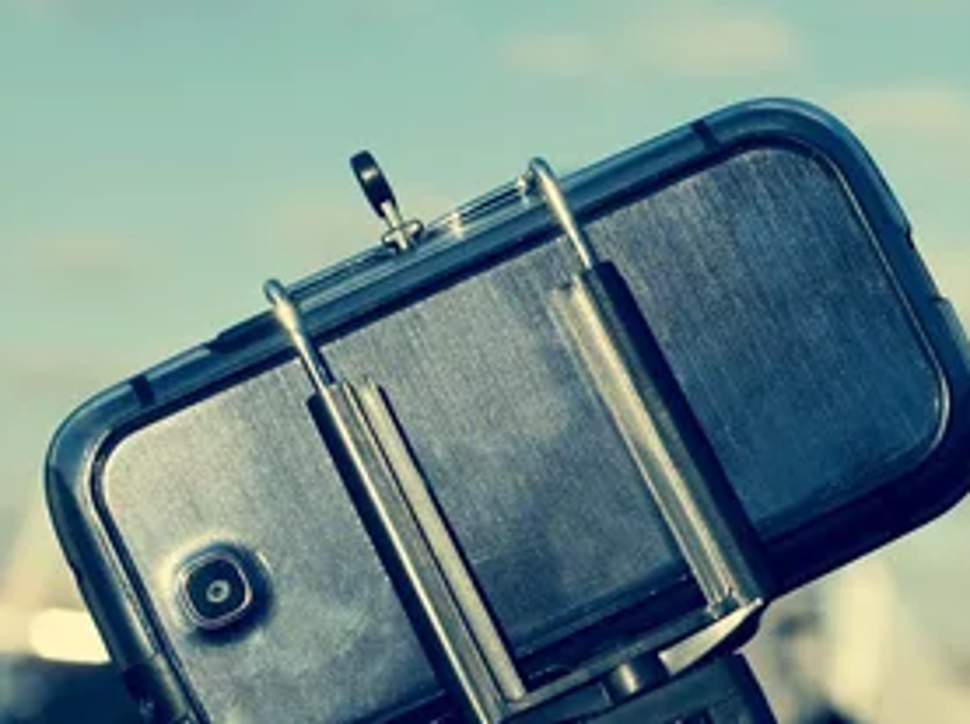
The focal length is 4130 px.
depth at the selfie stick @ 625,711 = 62.4 centimetres.
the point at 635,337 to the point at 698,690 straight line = 6.1 centimetres.
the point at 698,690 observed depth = 62.6 centimetres.
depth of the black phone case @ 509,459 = 64.8 centimetres.
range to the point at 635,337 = 65.0 centimetres.
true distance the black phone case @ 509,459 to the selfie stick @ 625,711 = 5.0 centimetres.
